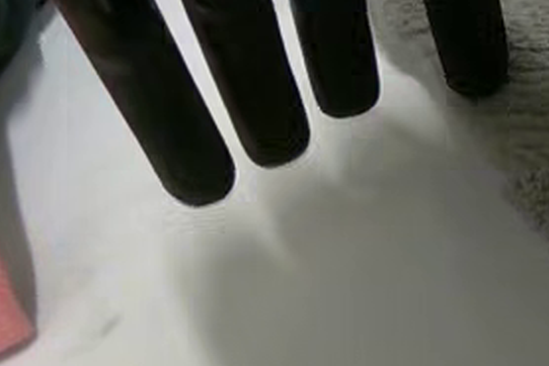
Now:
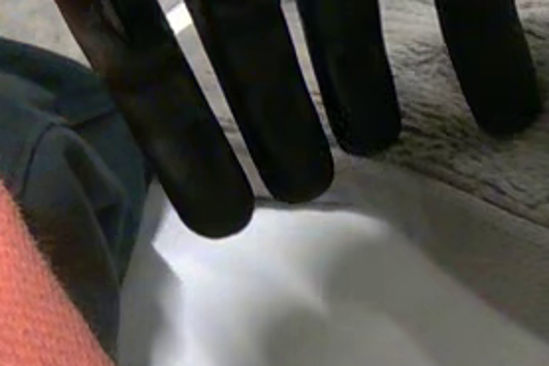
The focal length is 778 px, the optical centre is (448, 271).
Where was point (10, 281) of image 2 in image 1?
out of view
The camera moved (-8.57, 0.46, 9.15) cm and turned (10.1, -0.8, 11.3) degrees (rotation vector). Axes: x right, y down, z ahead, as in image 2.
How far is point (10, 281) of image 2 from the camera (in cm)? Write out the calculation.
In image 1: out of view, so can't triangulate
Depth ≈ 9.6 cm
